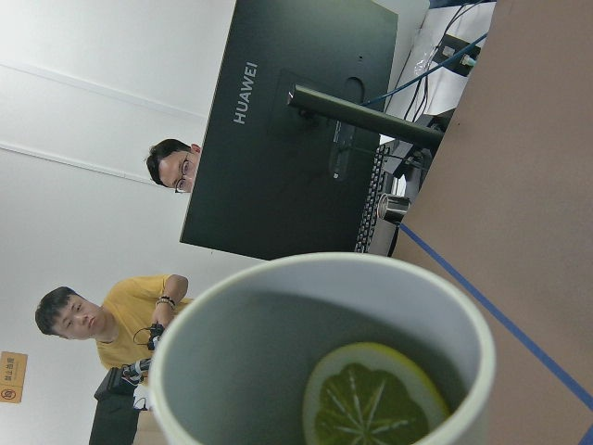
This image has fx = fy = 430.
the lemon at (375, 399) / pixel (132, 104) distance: 245.7 cm.
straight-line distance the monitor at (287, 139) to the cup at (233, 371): 64.3 cm.
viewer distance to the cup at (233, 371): 14.4 cm.
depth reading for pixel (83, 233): 243.0 cm.
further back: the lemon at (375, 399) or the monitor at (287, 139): The monitor.
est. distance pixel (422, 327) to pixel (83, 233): 261.3 cm.
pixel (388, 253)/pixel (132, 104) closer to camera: Pixel (388, 253).
